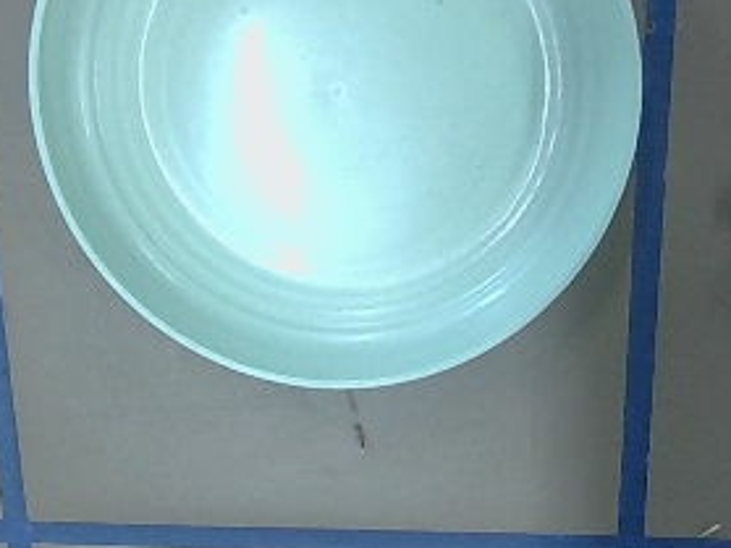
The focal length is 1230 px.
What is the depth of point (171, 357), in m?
0.456
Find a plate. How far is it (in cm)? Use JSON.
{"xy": [334, 56], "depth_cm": 41.0}
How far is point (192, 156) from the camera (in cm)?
42.3
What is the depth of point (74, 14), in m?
0.399
